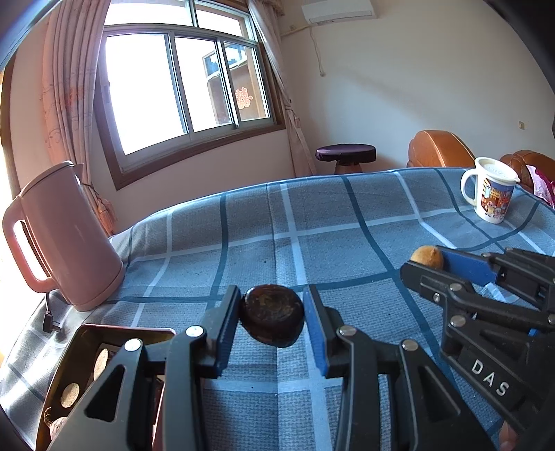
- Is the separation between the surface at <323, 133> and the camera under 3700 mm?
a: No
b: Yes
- b
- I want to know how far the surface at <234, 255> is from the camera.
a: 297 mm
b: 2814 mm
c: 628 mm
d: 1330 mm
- a
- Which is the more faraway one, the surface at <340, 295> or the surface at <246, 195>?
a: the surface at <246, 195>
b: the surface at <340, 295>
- a
